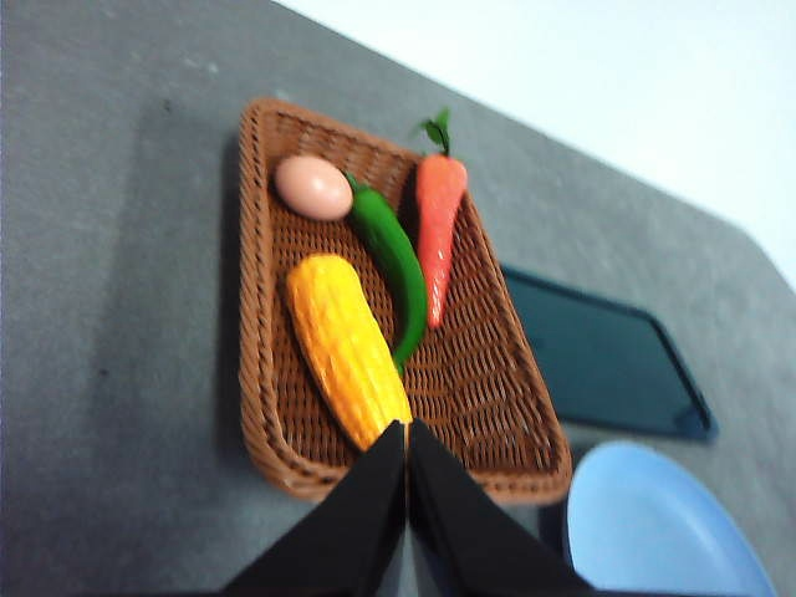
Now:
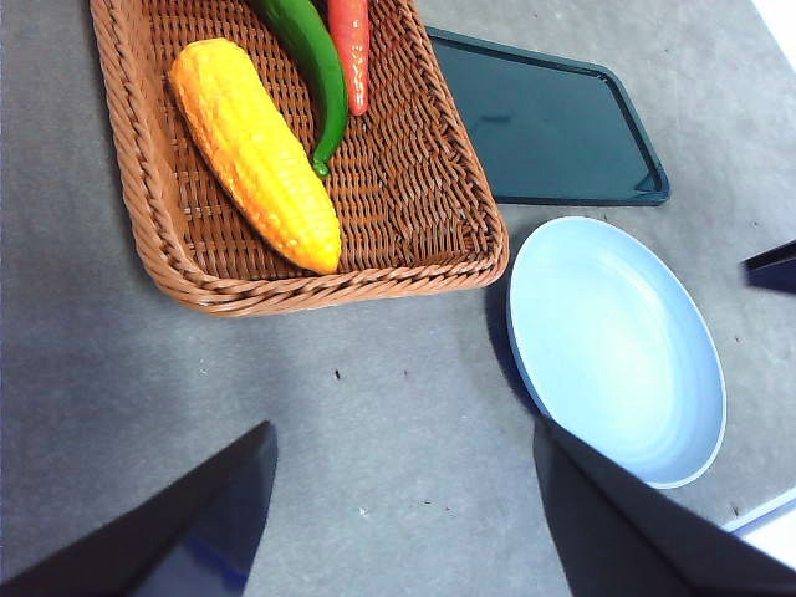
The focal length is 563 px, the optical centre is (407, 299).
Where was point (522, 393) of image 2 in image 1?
out of view
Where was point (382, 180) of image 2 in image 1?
[448, 386]
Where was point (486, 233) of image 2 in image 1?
[549, 448]
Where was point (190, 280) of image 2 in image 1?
[282, 459]
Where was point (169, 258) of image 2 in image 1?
[268, 435]
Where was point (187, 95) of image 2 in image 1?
[300, 296]
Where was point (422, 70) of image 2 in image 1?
[494, 296]
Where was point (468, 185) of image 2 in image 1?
[532, 402]
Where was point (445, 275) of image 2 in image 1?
[512, 487]
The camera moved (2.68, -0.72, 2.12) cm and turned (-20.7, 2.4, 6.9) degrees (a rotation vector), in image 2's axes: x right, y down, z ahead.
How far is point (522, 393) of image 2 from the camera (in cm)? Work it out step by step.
In image 1: out of view, so can't triangulate
Depth by eye ~ 37.1 cm
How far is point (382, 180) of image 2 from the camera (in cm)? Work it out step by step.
In image 1: (448, 386)
Lens distortion: small
Without the rotation = (448, 386) rotated by (20.7, -2.4, -6.9) degrees = (422, 176)
Disparity in x = 422 - 382 = 40 px
Pixels from centre = 422 - 407 = 15 px
Depth = (focal length * move right - pixels from centre * move ahead) / disparity = (563 * 2.68 - 15 * 2.12) / 40 = (1508.84 - 31.8) / 40 = 1477.04 / 40 = 36.9 cm
